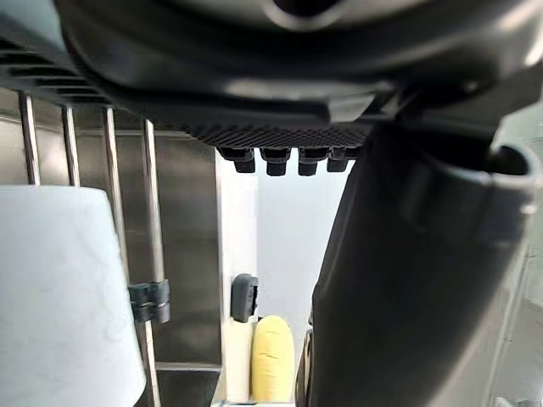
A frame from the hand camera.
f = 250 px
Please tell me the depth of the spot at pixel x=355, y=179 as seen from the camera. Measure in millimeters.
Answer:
60 mm
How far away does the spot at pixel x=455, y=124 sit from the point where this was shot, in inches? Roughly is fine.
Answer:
2 in
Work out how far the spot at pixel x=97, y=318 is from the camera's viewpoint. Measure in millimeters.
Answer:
115 mm
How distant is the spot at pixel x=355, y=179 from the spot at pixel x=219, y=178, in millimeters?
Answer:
332 mm
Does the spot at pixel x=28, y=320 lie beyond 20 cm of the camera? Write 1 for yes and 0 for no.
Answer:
0
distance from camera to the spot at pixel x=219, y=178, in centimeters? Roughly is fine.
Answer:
37 cm
